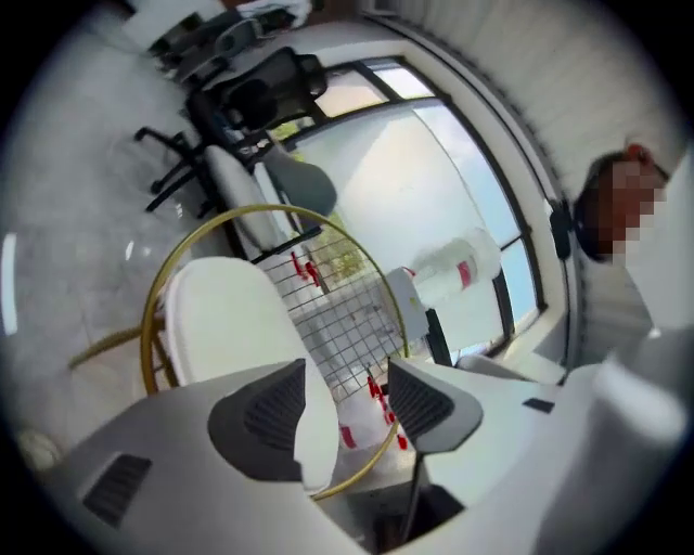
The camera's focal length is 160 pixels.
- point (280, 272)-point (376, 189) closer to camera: Point (280, 272).
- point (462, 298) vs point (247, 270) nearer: Point (247, 270).
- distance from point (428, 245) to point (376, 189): 0.64 m.
